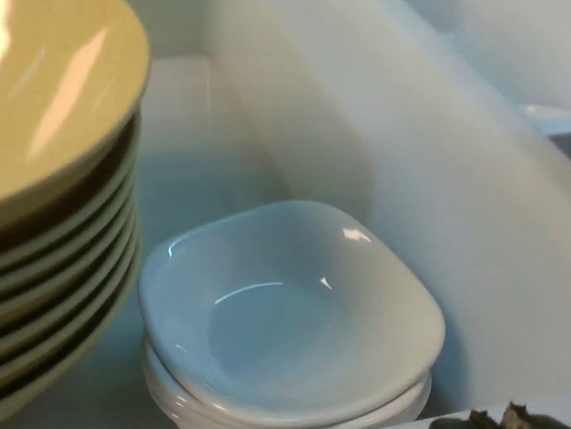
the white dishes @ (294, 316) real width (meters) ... 0.12
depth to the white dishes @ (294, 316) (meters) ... 0.36
